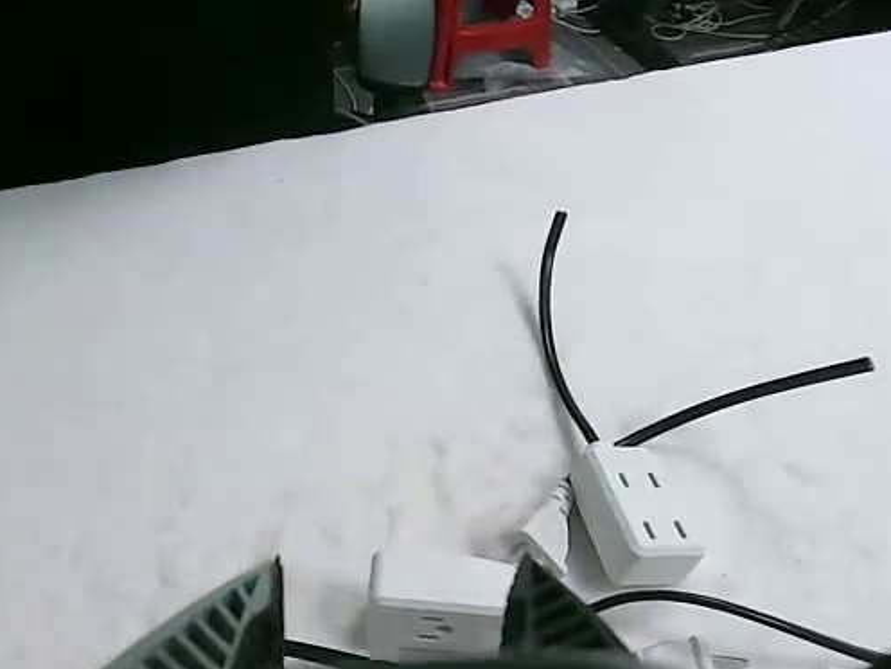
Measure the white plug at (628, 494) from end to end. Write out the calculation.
Actual size: about 5.7 cm
Opposite edges: (607, 443), (666, 584)
Size in the image = sqrt((666 - 607)^2 + (584 - 443)^2) = 153 px
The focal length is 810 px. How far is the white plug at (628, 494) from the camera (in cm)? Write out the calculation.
Depth = focal length * actual size / size in the image = 810 * 5.7 / 153 = 30.2 cm
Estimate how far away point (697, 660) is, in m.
0.247
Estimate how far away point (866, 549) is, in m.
0.271
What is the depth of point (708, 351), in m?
0.341
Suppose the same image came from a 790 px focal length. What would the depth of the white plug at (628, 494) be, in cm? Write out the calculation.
Depth = focal length * actual size / size in the image = 790 * 5.7 / 153 = 29.4 cm
